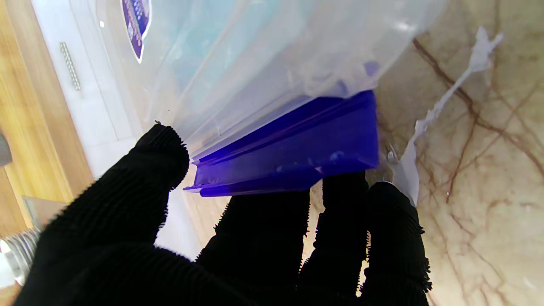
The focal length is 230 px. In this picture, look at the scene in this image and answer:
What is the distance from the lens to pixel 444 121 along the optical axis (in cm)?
8.8

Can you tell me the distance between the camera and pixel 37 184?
0.319 meters

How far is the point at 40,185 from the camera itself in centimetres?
32.1

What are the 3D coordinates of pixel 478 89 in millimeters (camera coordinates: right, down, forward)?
(72, -24, 78)

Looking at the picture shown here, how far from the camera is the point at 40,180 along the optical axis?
1.056ft

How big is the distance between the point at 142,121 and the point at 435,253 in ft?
1.411

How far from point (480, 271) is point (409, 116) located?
6.8 cm

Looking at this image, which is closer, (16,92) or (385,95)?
(385,95)

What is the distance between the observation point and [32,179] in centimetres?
31.7

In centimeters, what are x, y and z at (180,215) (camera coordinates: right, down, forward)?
(-15.6, 9.9, 42.4)

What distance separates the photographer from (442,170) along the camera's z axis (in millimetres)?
93

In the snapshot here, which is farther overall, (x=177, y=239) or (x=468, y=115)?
(x=177, y=239)

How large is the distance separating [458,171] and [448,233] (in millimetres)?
28

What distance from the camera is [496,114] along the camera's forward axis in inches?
3.00

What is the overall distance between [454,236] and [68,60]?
514 mm

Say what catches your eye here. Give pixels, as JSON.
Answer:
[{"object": "blue latch", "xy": [298, 153]}]

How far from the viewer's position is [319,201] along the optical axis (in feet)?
0.501

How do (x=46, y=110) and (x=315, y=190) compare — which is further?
(x=46, y=110)
